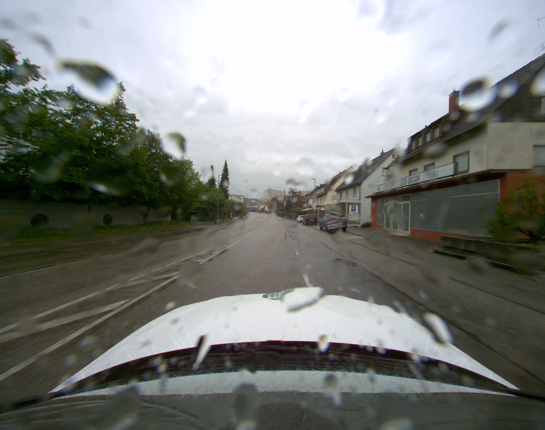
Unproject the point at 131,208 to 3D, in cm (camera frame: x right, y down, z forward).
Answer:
(-1433, -68, 2152)

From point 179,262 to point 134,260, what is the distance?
165cm

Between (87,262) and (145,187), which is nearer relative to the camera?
(87,262)

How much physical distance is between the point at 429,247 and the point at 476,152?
25.1 feet

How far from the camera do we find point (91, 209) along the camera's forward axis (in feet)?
49.3

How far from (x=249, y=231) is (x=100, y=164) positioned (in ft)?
39.3

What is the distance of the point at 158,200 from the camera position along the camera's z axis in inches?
845

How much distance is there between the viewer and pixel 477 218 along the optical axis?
926 cm

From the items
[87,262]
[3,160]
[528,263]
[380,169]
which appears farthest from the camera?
[380,169]

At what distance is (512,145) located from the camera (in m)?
10.8

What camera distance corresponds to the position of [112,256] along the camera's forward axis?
7921 millimetres

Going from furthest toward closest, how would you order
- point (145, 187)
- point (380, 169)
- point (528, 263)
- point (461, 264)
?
point (380, 169) → point (145, 187) → point (461, 264) → point (528, 263)

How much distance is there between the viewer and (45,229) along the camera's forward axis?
11827 mm

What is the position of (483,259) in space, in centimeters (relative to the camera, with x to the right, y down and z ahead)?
(628, 130, 608)

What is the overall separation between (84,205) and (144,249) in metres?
11.3

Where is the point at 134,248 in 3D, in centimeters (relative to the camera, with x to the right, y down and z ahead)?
(-658, 156, 1010)

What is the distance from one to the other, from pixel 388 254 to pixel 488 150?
901 cm

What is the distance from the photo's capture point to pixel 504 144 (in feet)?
35.5

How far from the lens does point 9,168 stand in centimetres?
1022

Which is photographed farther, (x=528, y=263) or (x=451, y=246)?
(x=451, y=246)

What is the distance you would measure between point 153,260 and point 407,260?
28.0 feet

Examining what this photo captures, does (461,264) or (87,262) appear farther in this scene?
(87,262)

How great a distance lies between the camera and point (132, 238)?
13905 mm
